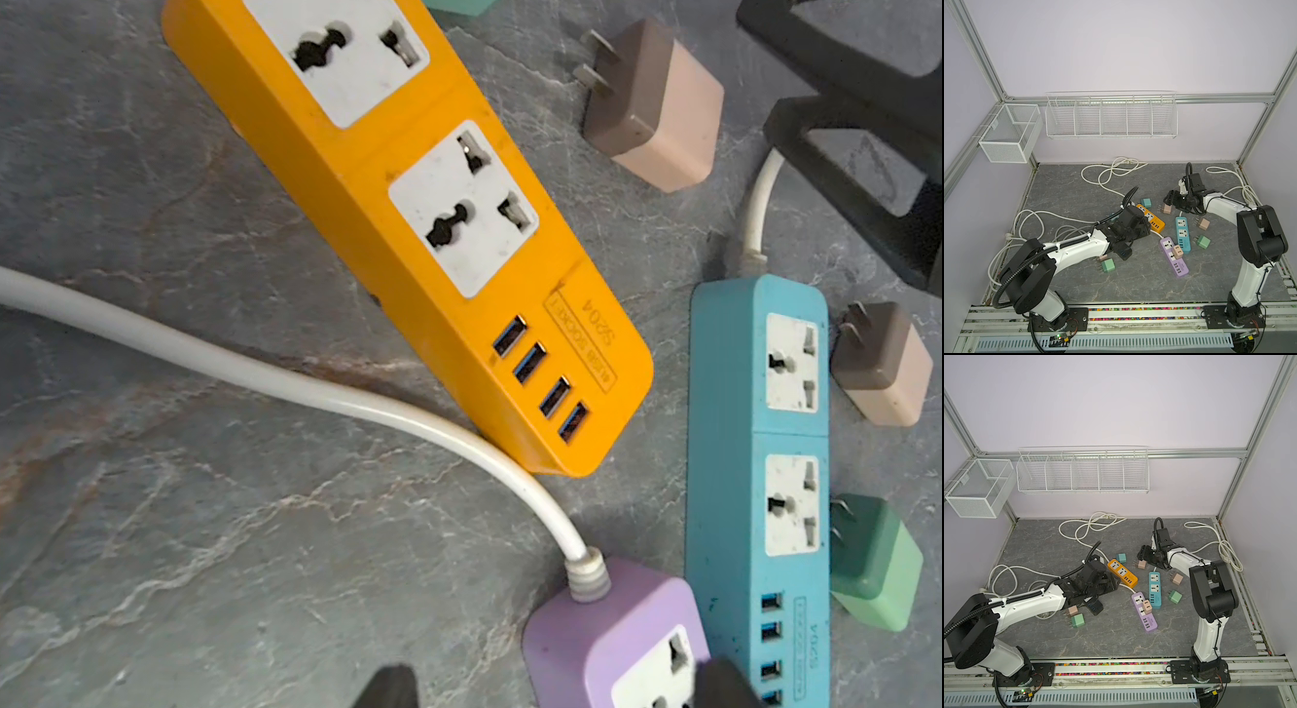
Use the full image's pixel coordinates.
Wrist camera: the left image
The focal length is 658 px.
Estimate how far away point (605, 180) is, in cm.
24.6
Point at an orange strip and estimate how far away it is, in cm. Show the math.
Position in the image: (407, 159)
Edges: (270, 173), (447, 41)
Apparent size = sqrt((447 - 270)^2 + (173 - 41)^2) = 221 px
Actual size ≈ 5.6 cm
Depth = focal length * actual size / apparent size = 658 * 5.6 / 221 = 16.7 cm
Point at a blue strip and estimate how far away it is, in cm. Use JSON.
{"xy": [757, 483], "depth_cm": 23.6}
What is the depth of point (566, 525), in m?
0.209
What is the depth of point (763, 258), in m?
0.273
